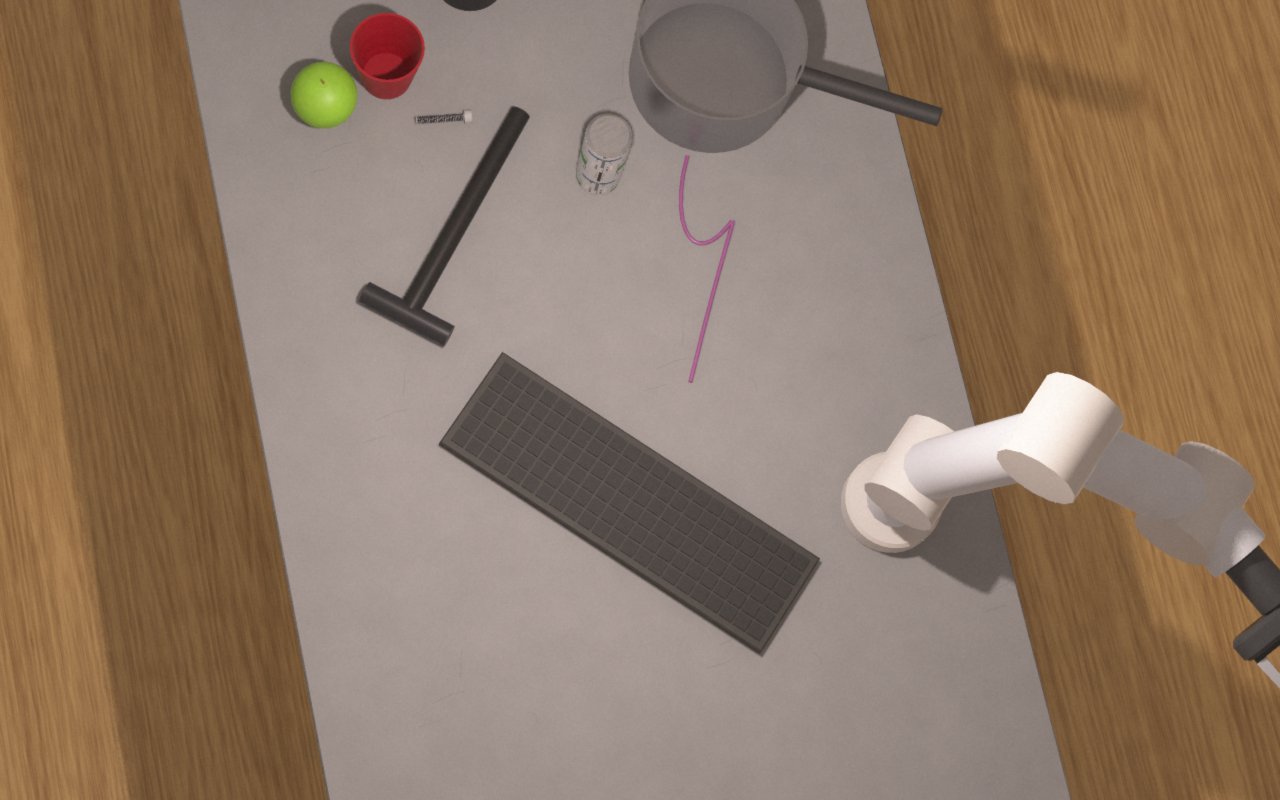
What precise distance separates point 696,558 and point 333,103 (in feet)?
2.186

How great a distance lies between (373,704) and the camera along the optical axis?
274.8cm

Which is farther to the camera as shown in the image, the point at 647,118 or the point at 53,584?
the point at 53,584

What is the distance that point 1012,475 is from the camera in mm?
2414

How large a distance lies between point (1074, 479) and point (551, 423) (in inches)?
27.81

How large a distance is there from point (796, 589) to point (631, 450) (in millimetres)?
245

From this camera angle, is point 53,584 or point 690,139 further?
point 53,584

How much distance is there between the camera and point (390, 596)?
2781 mm

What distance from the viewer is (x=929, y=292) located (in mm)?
2946

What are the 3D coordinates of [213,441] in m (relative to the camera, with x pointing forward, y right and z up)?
(3.535, -0.606, -0.059)

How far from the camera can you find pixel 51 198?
11.811 feet

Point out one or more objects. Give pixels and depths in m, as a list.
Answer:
- can [603, 154]: 2.804 m
- bolt [441, 118]: 2.922 m

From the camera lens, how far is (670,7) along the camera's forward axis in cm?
298.6

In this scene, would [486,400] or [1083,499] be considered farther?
[1083,499]

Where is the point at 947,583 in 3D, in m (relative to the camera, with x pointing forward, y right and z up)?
(2.857, 0.353, -0.211)

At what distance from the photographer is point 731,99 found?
2977 mm

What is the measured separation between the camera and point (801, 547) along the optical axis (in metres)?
2.835

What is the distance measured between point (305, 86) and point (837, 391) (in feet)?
2.323
